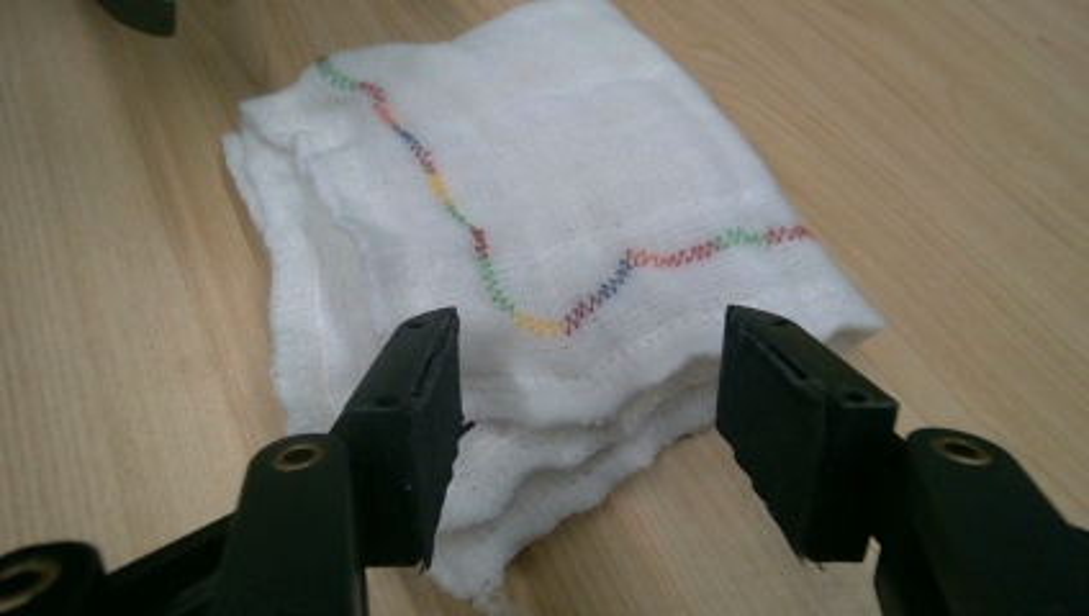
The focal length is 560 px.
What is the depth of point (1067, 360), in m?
0.163
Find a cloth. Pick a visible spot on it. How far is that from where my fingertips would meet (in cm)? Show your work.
Where the fingertips would meet: at (587, 340), depth ≈ 11.2 cm
Cloth: at (504, 173), depth ≈ 14.5 cm
Ahead = object depth - fingertip depth = 14.5 - 11.2 = 3.3 cm
Right of the fingertips ≈ -1.9 cm
Down from the fingertips ≈ -4.1 cm
Total distance = sqrt(ahead^2 + right^2 + down^2) = sqrt(3.3^2 + (-1.9)^2 + (-4.1)^2) = 5.6 cm
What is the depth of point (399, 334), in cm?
8.7
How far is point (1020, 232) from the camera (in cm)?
18.5
